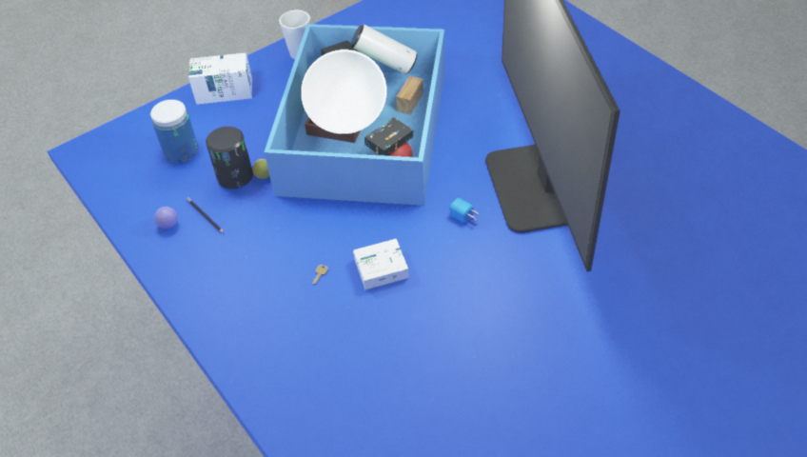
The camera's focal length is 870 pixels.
Prompt: Which one is deeper in the image, the cup at (x=294, y=29) or the can at (x=229, y=157)?
Response: the cup

Prompt: Is the point at (x=69, y=78) nearer the camera than the point at (x=574, y=174), or is it the reverse?
Response: the point at (x=574, y=174)

Prompt: Can you tell if the box at (x=381, y=264) is closer to the camera than the point at (x=221, y=42)?
Response: yes

Prompt: The point at (x=307, y=244) and the point at (x=352, y=15): how much farther off is the second one, in meters?
Response: 0.47 meters

